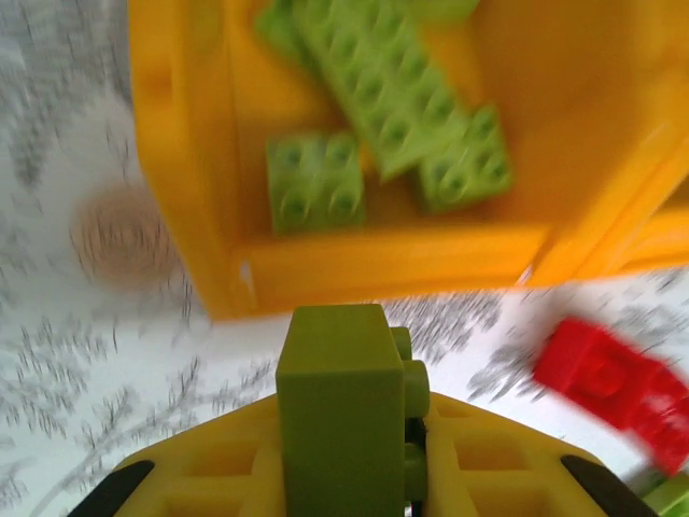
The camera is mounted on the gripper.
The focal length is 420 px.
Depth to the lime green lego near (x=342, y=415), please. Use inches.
2.5 inches
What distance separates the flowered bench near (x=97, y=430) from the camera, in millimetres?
152 millimetres
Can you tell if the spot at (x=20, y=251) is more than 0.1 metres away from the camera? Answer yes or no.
yes
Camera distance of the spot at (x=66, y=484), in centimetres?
15.0 centimetres
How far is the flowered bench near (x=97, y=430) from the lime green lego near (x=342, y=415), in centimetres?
13.2 centimetres
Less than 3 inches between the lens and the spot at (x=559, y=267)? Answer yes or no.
no
